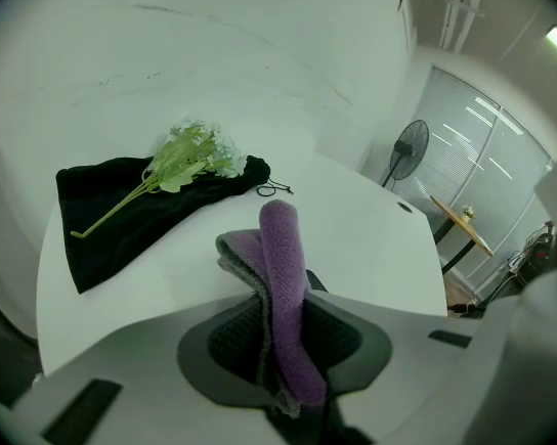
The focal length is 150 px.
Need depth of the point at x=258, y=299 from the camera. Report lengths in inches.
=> The depth is 3.7 inches.
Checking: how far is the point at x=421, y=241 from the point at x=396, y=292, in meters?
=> Roughly 0.248 meters in a straight line.
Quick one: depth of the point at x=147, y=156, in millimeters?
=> Roughly 251 millimeters from the viewpoint.
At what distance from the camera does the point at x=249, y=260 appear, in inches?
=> Close to 4.1 inches.
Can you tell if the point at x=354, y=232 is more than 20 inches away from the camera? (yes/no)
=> No
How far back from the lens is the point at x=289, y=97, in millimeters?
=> Approximately 421 millimeters.
